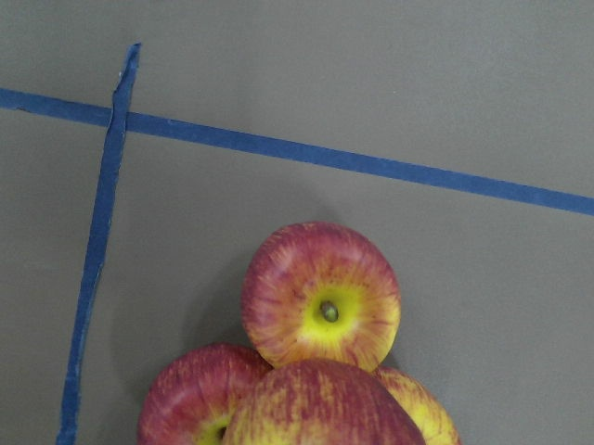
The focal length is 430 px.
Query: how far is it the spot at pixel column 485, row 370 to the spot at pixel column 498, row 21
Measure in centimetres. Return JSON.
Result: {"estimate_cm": 19.3}
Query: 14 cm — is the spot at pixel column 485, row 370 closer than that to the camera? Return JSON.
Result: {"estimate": false}
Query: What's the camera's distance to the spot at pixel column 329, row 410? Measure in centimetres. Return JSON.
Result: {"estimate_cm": 12.9}
